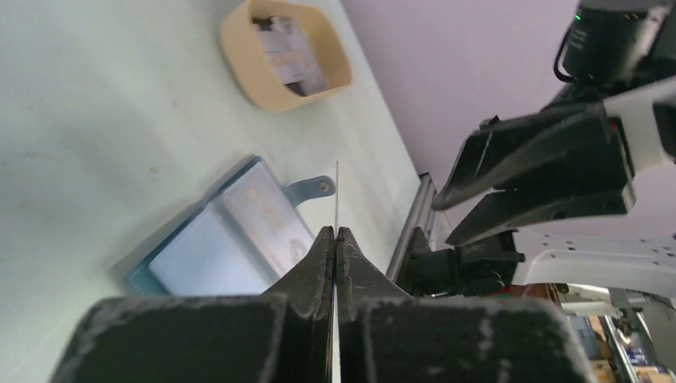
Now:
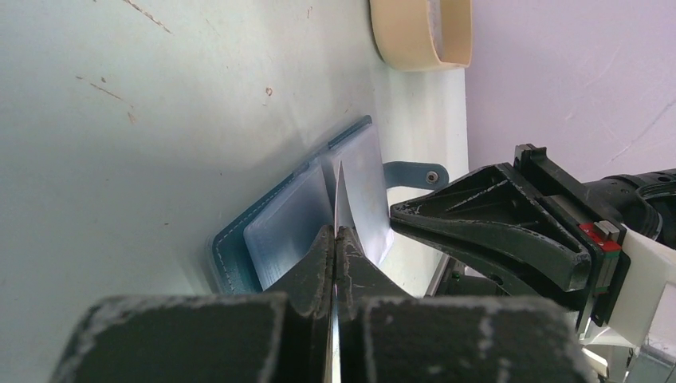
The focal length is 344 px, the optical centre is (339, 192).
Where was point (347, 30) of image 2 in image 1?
[217, 102]
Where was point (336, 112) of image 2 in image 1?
[223, 163]
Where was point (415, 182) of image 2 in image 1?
[316, 193]
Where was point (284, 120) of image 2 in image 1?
[174, 185]
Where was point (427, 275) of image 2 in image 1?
[381, 261]
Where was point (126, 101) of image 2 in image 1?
[42, 212]
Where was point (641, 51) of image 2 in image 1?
[508, 19]
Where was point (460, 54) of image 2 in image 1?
[342, 77]
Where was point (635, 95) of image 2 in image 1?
[519, 54]
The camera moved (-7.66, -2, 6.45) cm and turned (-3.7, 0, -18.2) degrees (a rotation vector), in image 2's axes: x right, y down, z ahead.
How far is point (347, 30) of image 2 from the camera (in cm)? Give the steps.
In image 1: (217, 102)
Lens distortion: small
With the camera's turn undone = (217, 102) rotated by (3.7, 0, 18.2) degrees = (253, 43)
Parallax in x = 253 - 347 = -94 px
Pixels from centre = 253 - 339 = -86 px
Depth = (focal length * move right - pixels from centre * move ahead) / parallax = (344 * (-7.66) - (-86) * 6.45) / (-94) = (-2635.04 - (-554.7)) / (-94) = -2080.34 / (-94) = 22.1 cm
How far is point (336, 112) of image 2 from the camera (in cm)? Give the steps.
In image 1: (223, 163)
Lens distortion: small
With the camera's turn undone = (223, 163) rotated by (3.7, 0, 18.2) degrees = (240, 106)
Parallax in x = 240 - 336 = -96 px
Pixels from centre = 240 - 339 = -99 px
Depth = (focal length * move right - pixels from centre * move ahead) / parallax = (344 * (-7.66) - (-99) * 6.45) / (-96) = (-2635.04 - (-638.55)) / (-96) = -1996.49 / (-96) = 20.8 cm
